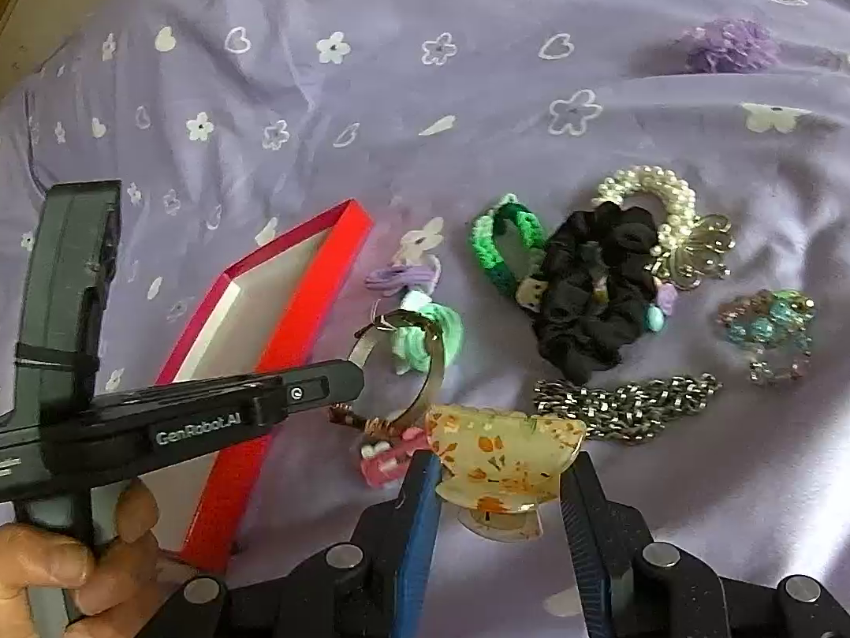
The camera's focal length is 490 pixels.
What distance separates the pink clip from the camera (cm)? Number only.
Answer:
20.5
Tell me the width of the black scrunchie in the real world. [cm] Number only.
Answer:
4.4
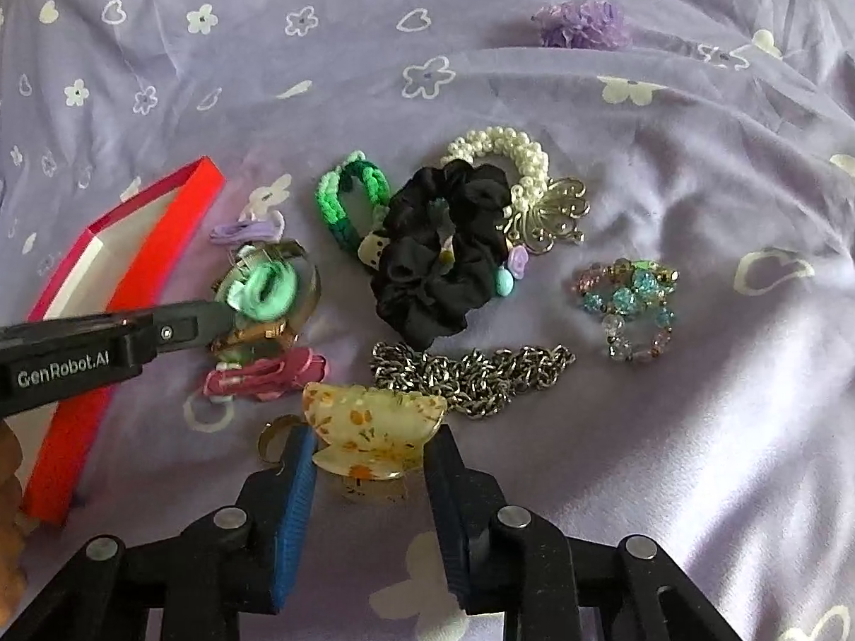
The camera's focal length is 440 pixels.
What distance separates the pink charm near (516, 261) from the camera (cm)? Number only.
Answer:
16.3
